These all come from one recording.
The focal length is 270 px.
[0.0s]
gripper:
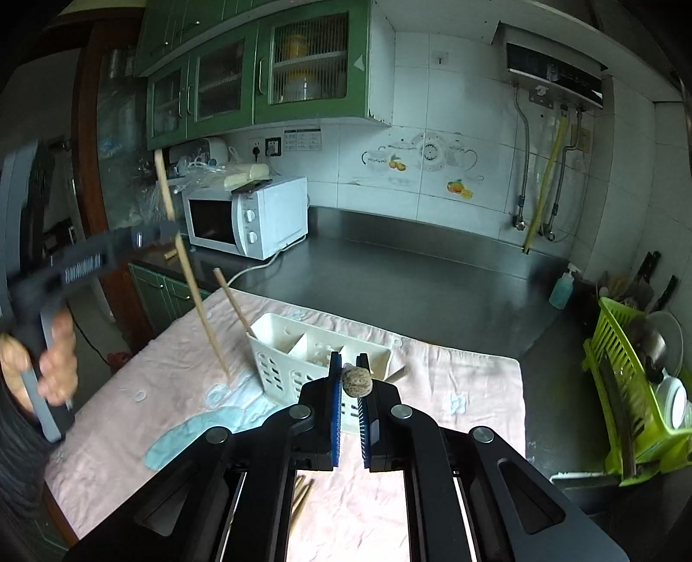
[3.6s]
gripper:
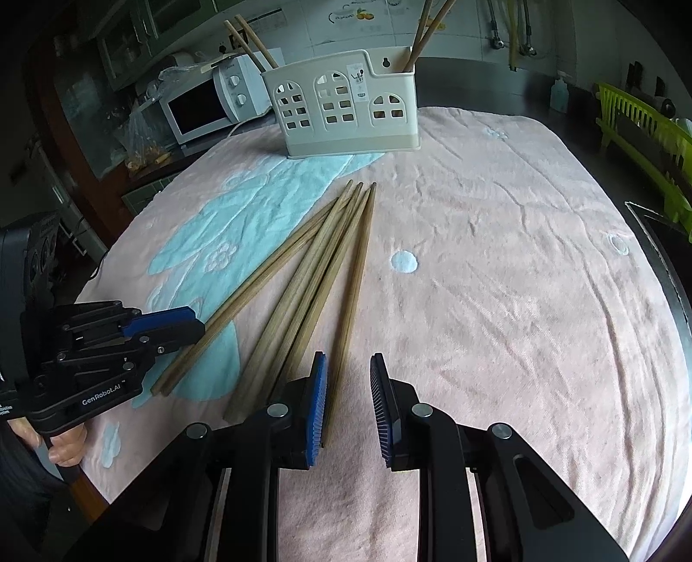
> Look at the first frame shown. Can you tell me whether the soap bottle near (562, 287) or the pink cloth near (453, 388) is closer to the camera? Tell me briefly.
Looks like the pink cloth.
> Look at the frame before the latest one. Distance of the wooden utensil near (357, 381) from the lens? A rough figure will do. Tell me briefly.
About 96 millimetres from the camera.
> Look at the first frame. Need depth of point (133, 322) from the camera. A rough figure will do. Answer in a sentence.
The camera is 1117 millimetres from point (133, 322).
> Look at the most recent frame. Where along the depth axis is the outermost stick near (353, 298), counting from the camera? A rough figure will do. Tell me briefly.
Roughly 173 millimetres from the viewpoint.
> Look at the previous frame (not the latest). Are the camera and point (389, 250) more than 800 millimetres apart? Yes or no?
Yes.
